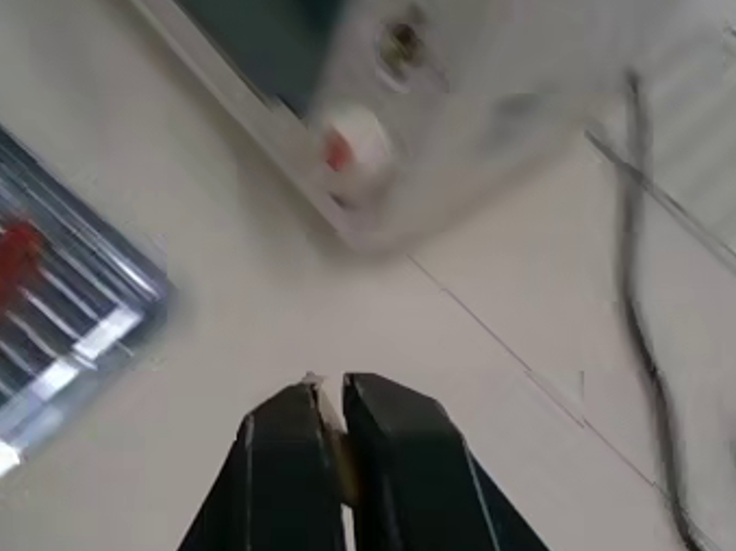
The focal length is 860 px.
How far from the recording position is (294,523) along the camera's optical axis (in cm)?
6.8

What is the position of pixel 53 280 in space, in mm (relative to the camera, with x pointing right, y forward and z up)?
(-140, 370, -2)

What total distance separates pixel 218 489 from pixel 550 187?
1.437 ft

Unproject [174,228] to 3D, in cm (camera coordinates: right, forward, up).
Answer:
(-9.4, 40.9, 2.2)

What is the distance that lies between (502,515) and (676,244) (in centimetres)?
44.9

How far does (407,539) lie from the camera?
2.69 inches

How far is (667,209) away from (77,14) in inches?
13.57

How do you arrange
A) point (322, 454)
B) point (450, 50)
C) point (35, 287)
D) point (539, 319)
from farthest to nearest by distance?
point (539, 319)
point (35, 287)
point (450, 50)
point (322, 454)

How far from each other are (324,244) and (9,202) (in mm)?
152

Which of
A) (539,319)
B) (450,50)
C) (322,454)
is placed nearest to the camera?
(322,454)

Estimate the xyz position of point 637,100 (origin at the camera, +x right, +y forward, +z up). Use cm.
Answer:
(16.1, 54.0, 10.5)

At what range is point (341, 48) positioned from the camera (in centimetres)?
33.5

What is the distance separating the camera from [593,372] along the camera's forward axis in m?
0.441

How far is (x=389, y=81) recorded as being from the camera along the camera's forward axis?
0.323m

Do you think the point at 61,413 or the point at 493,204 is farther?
the point at 493,204

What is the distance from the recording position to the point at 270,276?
1.355 feet

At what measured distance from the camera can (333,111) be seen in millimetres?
358

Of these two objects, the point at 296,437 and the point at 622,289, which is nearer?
the point at 296,437

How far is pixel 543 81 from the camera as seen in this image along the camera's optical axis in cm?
34.6

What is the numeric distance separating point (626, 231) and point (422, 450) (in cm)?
43.4

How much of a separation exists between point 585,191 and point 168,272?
24.2 centimetres

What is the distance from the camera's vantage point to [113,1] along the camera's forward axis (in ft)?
1.550

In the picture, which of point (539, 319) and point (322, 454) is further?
point (539, 319)
